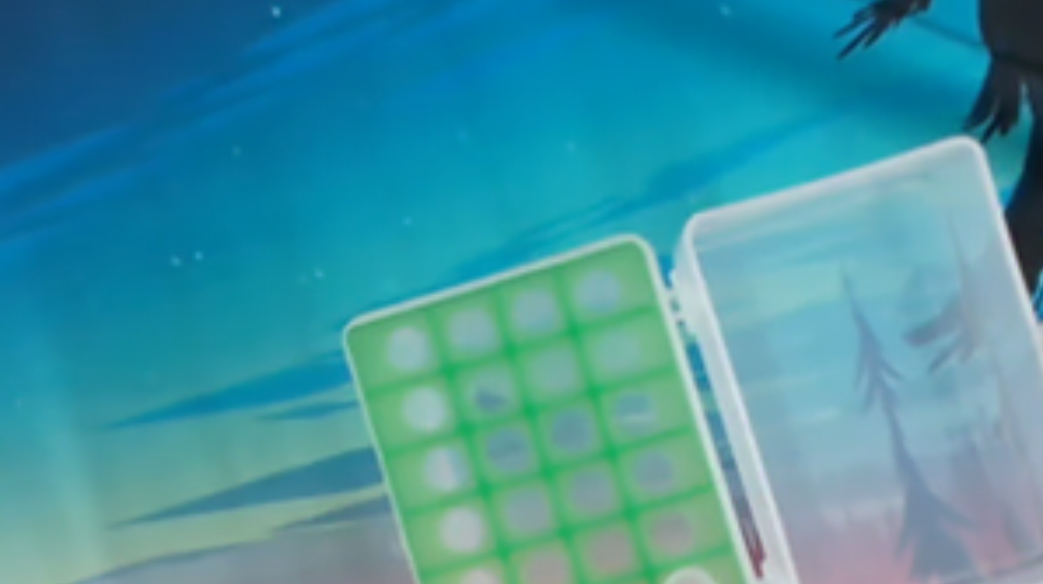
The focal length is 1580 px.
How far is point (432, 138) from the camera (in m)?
0.558
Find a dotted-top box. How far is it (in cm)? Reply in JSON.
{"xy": [523, 375], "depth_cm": 42.0}
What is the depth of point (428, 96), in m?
0.558
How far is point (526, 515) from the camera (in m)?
0.418
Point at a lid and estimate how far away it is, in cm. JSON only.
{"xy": [880, 351], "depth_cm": 54.9}
